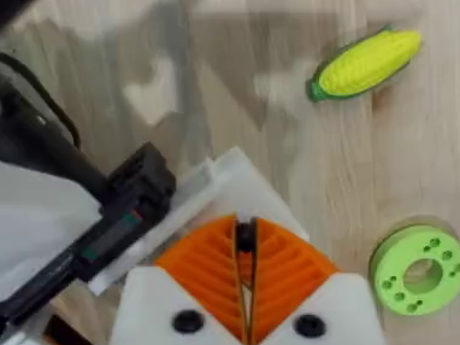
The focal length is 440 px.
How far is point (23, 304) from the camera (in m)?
0.188
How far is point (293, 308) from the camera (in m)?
0.151
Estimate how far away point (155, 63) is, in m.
0.343
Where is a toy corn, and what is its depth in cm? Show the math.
Position in the image: (364, 63)
Edge pixels: (308, 92), (420, 36)
Size in pixels = √((420 - 308)² + (92 - 36)²) = 125 px
True size ≈ 9.2 cm
Depth = focal length · true size / size in pixels = 440 · 9.2 / 125 = 32.4 cm
